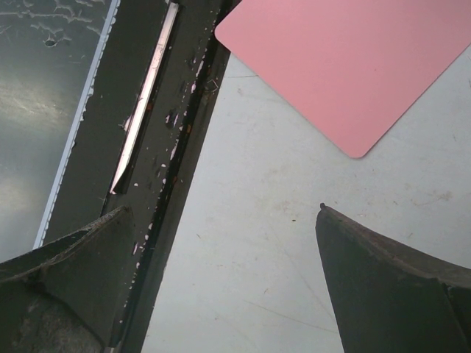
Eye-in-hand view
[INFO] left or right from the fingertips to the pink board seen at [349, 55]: right
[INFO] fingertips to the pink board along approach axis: 0.24 m
